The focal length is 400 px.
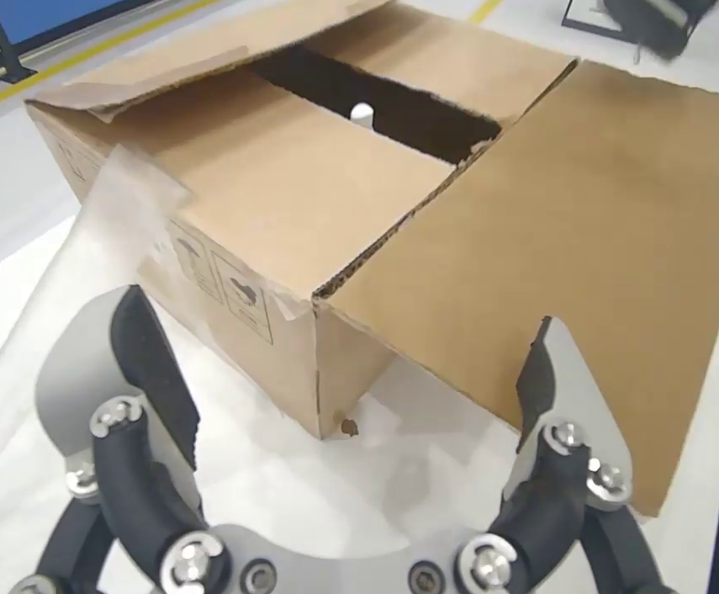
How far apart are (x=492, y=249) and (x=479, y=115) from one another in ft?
0.42

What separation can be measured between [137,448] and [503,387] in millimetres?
109

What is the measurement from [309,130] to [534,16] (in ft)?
10.81

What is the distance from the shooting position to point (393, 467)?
10.73 inches

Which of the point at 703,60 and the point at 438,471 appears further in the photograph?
the point at 703,60

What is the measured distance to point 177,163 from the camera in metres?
0.20

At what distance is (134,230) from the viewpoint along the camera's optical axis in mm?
184

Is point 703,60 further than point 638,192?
Yes

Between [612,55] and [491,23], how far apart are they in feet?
2.48

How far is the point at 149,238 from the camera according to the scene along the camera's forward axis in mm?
188

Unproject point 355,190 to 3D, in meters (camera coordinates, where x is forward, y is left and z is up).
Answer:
(0.194, 0.002, 0.051)

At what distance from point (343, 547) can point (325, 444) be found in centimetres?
6.4

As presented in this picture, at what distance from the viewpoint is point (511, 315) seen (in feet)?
0.50

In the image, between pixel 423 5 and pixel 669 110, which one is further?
pixel 423 5

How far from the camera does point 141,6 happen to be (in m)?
2.28

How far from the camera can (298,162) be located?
0.674 feet

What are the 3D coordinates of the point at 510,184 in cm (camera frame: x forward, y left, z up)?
(20.1, -7.4, 5.5)

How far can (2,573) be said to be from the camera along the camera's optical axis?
0.22 m

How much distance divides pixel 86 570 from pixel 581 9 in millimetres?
3374

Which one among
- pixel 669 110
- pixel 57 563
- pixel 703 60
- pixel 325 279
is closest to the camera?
pixel 57 563

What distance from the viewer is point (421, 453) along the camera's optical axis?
0.28 metres

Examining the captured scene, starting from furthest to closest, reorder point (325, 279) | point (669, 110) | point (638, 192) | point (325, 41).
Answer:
point (325, 41)
point (669, 110)
point (638, 192)
point (325, 279)

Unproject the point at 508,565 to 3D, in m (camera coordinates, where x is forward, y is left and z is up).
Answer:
(0.058, -0.022, -0.039)
